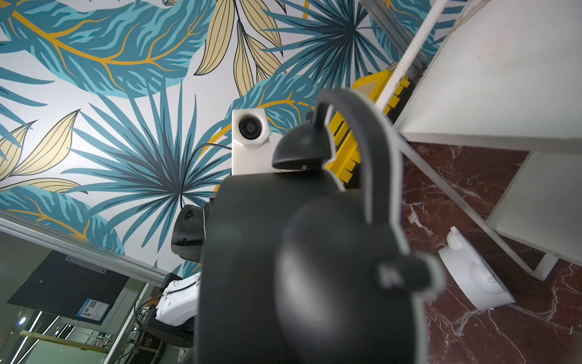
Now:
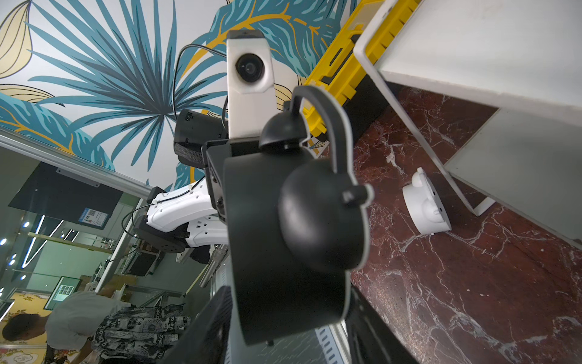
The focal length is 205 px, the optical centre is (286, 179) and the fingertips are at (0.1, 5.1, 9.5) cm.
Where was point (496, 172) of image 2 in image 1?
[553, 225]
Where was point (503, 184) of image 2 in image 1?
[565, 239]
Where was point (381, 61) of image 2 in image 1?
[399, 122]
